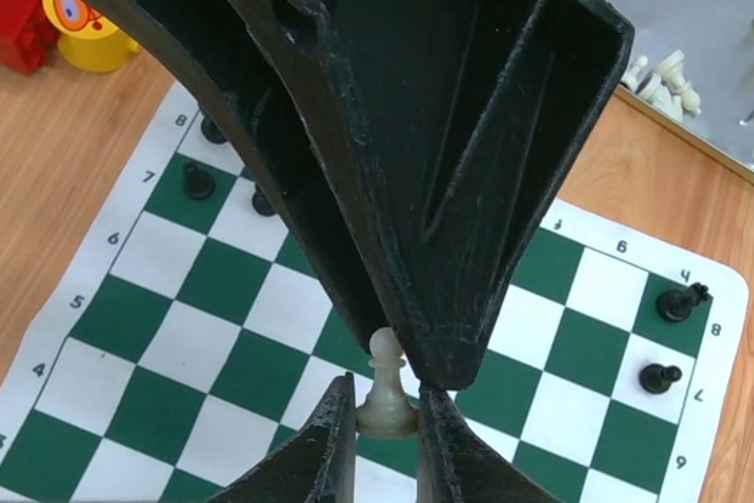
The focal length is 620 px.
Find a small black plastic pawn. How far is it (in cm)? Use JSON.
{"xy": [676, 300], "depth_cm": 31.9}
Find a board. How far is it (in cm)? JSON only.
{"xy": [189, 346], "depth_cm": 30.3}
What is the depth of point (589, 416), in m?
0.309
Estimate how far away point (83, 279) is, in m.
0.307
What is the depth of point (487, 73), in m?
0.113
